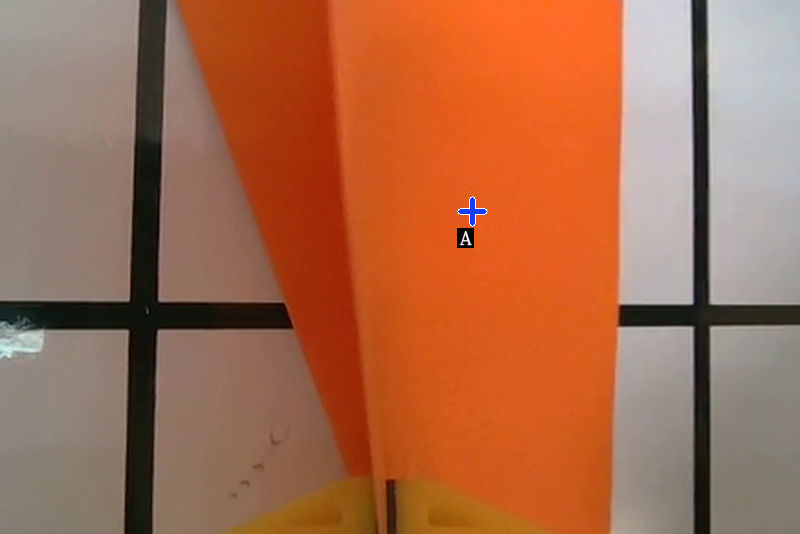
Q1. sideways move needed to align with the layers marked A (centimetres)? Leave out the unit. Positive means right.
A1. 1.4

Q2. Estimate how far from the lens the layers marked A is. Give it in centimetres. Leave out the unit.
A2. 12.1

